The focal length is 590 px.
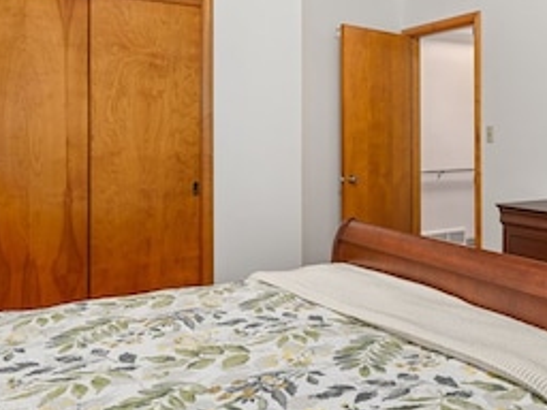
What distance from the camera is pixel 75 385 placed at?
4.76 feet

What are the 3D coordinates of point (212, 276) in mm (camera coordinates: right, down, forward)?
(-336, 407, 3711)

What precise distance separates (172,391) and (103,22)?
8.30ft

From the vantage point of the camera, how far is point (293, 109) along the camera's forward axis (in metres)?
3.82

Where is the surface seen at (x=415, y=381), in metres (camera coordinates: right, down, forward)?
(0.32, 0.38, 1.34)

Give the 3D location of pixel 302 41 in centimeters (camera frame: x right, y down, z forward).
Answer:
(23, -120, 420)

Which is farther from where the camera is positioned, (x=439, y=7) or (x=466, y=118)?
(x=466, y=118)

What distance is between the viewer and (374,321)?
172 cm

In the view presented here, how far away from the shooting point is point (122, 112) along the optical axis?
3.45 metres

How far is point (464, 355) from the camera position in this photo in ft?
4.62

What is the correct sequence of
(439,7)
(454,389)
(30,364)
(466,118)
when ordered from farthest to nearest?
(466,118) → (439,7) → (30,364) → (454,389)

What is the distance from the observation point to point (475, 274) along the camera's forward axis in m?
1.89

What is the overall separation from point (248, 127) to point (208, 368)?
237cm

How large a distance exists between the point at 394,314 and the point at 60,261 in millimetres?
2203

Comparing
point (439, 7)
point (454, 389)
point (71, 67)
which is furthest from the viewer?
point (439, 7)

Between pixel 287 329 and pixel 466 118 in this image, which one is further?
pixel 466 118

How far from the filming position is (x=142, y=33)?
136 inches

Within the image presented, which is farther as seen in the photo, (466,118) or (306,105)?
(466,118)

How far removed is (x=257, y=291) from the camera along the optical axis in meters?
2.21

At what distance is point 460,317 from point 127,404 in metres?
0.91

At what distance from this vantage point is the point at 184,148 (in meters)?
3.63

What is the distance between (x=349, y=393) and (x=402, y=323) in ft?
1.39

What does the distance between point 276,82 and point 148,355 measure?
8.05 feet
